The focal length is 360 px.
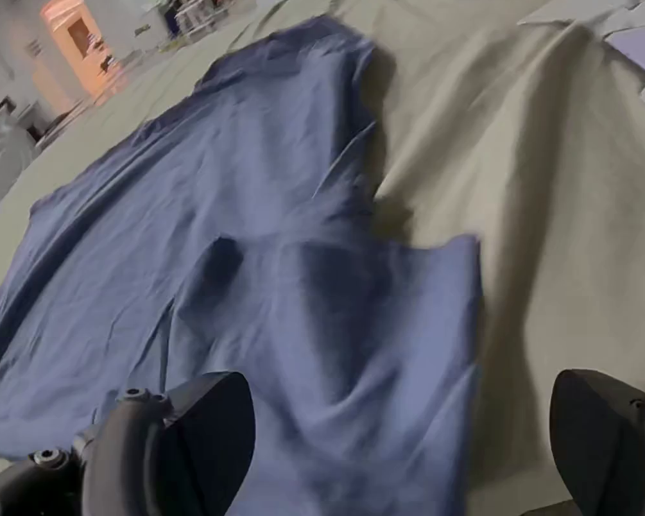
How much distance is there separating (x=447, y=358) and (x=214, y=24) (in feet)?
18.260

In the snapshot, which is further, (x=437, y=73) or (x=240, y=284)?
(x=437, y=73)

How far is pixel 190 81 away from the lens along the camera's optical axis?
0.599 m

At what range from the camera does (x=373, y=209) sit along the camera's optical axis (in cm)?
20.1

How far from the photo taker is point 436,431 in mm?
114

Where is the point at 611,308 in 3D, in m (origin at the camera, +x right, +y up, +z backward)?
(0.119, -0.025, -0.119)

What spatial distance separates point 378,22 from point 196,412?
1.599ft

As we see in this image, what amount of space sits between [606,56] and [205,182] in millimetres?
372

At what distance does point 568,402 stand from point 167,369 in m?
0.202

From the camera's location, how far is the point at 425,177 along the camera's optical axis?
0.681 ft

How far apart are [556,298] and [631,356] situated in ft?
0.140

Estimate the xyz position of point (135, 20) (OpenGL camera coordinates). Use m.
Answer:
(-3.580, 3.957, -5.104)

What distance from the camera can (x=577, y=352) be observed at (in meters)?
0.119

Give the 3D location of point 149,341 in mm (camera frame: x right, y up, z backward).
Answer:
(-117, -57, -229)

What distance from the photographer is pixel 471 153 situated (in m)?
0.201

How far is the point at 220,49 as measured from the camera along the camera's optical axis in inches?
27.03

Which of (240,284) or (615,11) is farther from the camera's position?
(615,11)

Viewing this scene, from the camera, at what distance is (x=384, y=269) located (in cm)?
16.6

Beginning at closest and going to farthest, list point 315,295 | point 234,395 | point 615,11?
1. point 234,395
2. point 315,295
3. point 615,11

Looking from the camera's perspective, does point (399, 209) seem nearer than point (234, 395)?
No

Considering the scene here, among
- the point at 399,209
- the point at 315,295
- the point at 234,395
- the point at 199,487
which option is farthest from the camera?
the point at 399,209

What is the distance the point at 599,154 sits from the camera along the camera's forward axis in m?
0.161

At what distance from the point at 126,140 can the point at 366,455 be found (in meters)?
0.570
